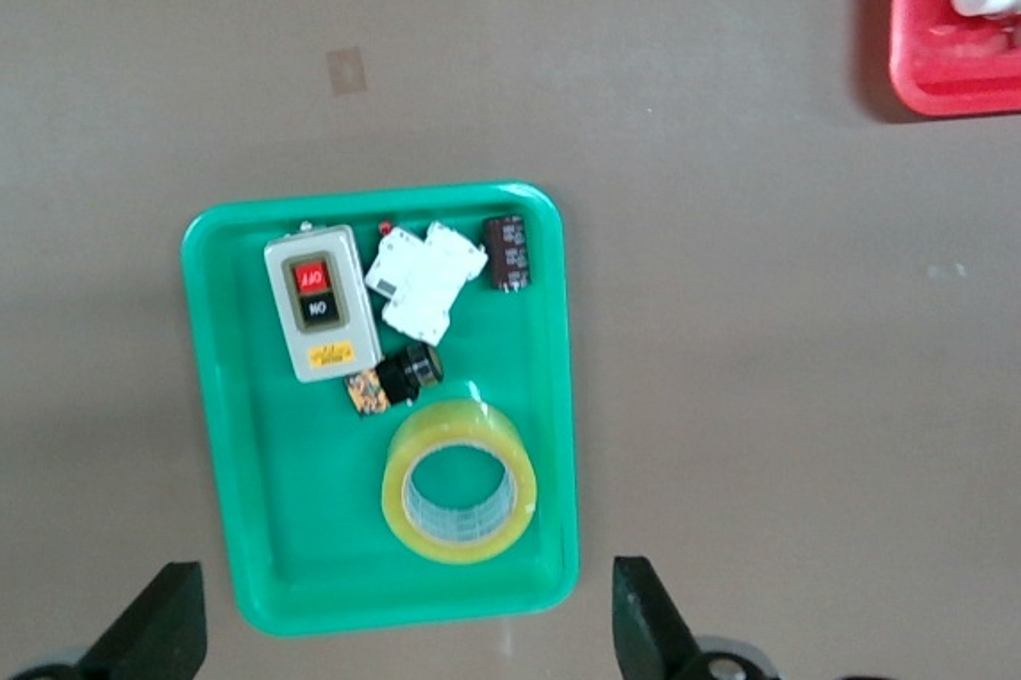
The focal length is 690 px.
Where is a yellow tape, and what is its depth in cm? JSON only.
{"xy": [459, 536], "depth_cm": 51.2}
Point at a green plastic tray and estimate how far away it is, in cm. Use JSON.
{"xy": [320, 566], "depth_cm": 55.3}
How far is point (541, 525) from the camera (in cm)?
54.9
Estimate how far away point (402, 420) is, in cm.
53.2
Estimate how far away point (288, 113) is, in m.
0.484
